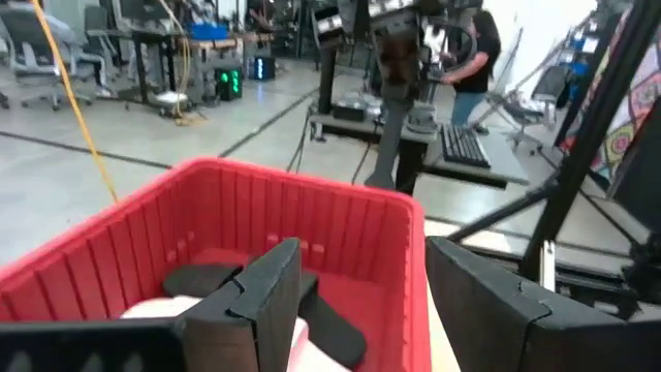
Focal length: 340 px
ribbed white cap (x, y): Not found
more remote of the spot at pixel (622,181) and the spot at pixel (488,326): spot at pixel (622,181)
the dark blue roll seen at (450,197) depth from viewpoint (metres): Dark blue roll not found
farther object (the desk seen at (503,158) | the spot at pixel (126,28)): spot at pixel (126,28)
